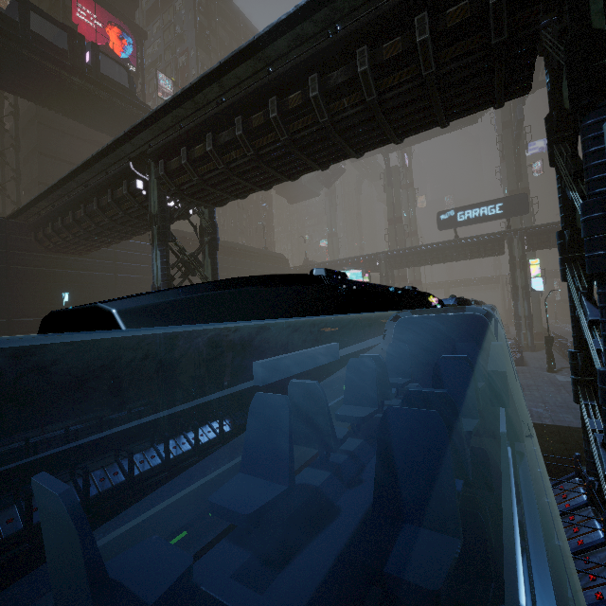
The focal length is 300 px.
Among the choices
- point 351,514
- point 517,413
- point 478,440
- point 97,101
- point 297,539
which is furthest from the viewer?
point 97,101

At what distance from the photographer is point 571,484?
7.09 m

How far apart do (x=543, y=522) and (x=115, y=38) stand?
50386 millimetres

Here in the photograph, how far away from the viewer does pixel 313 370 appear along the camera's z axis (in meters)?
16.3

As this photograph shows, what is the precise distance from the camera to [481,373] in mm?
5195

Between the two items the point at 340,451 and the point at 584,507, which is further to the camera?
the point at 584,507

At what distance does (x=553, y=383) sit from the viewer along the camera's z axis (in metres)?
18.0

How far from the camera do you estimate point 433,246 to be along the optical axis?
1399 inches

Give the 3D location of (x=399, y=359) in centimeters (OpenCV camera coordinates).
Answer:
(190, 111, 599)

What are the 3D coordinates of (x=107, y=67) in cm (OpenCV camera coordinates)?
(-2277, -2740, 3528)

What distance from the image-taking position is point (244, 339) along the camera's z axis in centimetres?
1169

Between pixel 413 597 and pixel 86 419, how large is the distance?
20.4m

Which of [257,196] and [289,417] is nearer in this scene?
[289,417]

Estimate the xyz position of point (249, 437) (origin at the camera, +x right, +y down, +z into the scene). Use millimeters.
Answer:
(-473, 1192, 2678)

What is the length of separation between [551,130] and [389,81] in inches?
171

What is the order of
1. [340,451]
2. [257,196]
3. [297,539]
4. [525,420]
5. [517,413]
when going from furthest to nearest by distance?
[257,196] → [525,420] → [517,413] → [340,451] → [297,539]

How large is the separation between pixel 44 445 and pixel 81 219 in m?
10.9

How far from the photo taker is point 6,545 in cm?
694

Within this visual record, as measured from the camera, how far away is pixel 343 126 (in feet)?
27.6

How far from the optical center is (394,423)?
2059mm

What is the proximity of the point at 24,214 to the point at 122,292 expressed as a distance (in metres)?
7.55

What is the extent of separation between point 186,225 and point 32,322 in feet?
97.0

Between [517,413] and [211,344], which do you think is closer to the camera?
[517,413]
